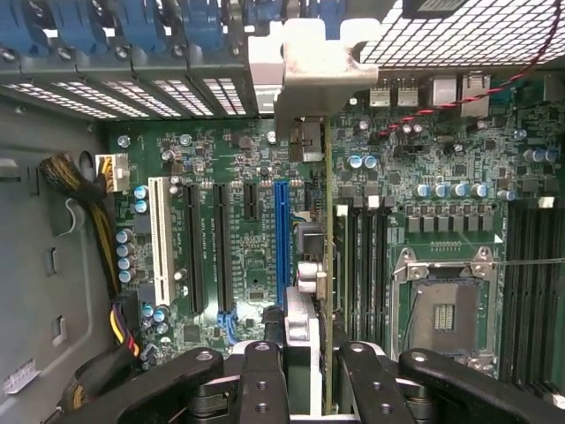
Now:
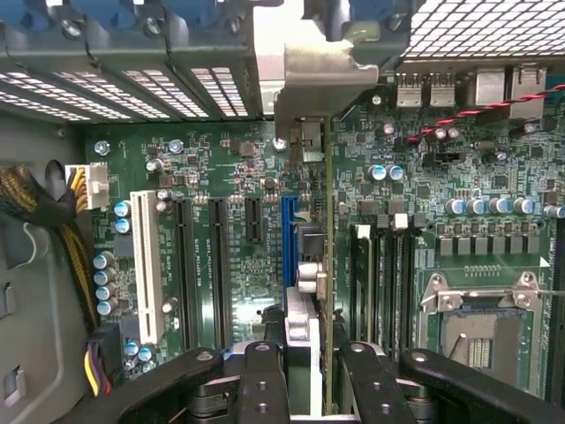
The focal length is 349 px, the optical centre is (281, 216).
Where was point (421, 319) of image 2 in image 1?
[393, 287]
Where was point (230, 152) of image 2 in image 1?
[231, 145]
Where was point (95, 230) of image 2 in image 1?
[117, 210]
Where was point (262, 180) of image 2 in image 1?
[258, 168]
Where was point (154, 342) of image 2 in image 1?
[168, 304]
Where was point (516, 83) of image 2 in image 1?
[465, 87]
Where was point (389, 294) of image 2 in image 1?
[366, 266]
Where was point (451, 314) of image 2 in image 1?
[419, 282]
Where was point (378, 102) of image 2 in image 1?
[354, 102]
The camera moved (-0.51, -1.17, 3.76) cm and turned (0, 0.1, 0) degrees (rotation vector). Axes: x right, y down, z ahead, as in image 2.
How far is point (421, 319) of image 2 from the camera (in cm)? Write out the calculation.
Same point in image 1: (393, 287)
Lens distortion: small
Corrected for the turn = (393, 287) rotated by (0, -0.1, 0) degrees = (392, 287)
Shift in y = 287 − 319 = -32 px
Pixels from centre = 287 − 216 = 71 px
Depth = (focal length × move down − pixels from centre × move ahead) ÷ shift = (349 × (-1.17) − 71 × 3.76) ÷ (-32) = (-408.33 − 266.96) ÷ (-32) = -675.29 ÷ (-32) = 21.1 cm
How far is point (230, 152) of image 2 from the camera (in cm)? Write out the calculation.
Same point in image 1: (231, 145)
Lens distortion: small
Corrected for the turn = (231, 145) rotated by (0, -0.1, 0) degrees = (230, 145)
Shift in y = 145 − 152 = -7 px, too small to triangulate
Depth ≈ 19.9 cm
